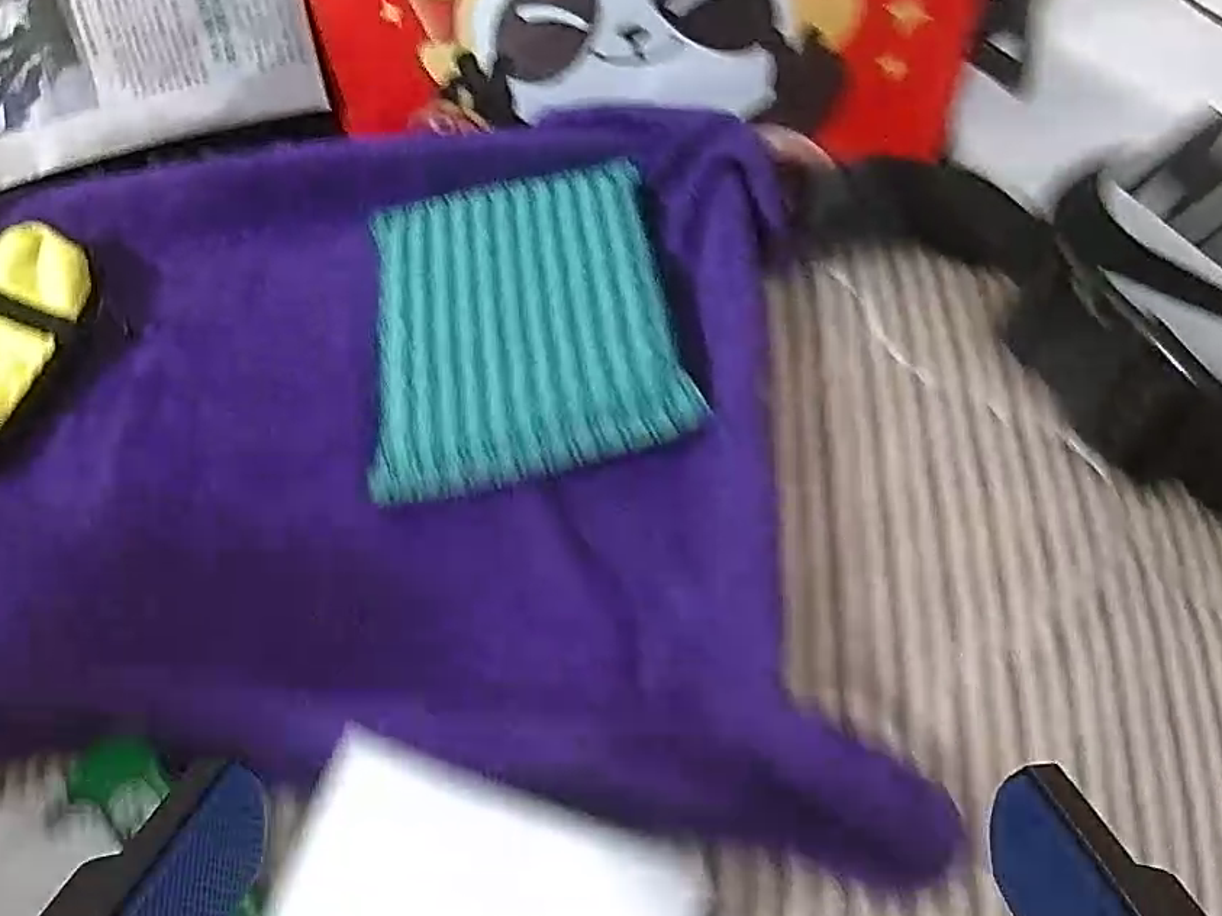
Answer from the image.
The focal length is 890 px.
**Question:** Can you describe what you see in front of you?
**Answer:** I see a purple cloth spread on a striped beige surface with a ribbed teal piece of fabric on top of it, surrounded by a yellow item, a red panda picture, printed paper, a black strap-like object and a blurry white object.

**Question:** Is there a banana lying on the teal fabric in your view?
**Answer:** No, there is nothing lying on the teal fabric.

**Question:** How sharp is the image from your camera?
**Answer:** The image is somewhat blurry, with visible motion blur toward the edges.

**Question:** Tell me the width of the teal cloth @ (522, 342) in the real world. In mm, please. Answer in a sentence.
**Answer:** Width-wise, the teal cloth @ (522, 342) comes in at 87 mm.

